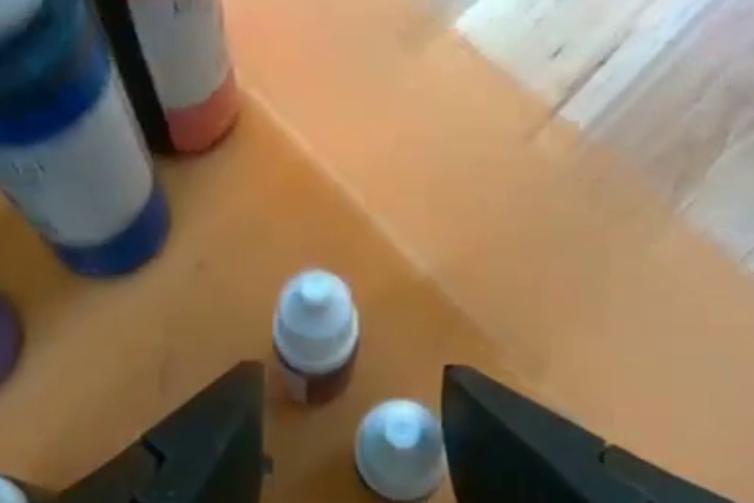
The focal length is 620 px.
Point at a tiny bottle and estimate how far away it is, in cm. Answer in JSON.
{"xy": [317, 313], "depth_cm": 11.6}
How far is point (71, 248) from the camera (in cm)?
15.1
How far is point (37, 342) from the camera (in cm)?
16.1
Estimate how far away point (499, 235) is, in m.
0.175
